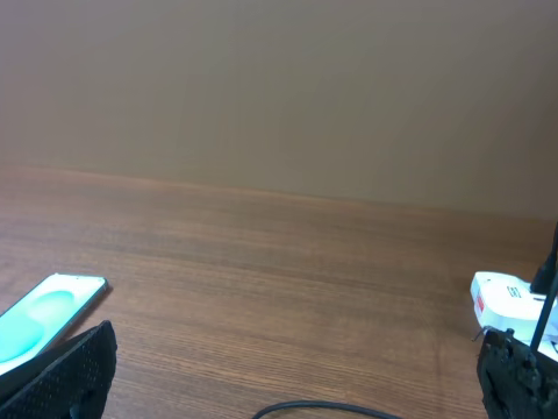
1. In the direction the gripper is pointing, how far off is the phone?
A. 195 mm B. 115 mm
A. 195 mm
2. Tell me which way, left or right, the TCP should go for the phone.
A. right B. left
B. left
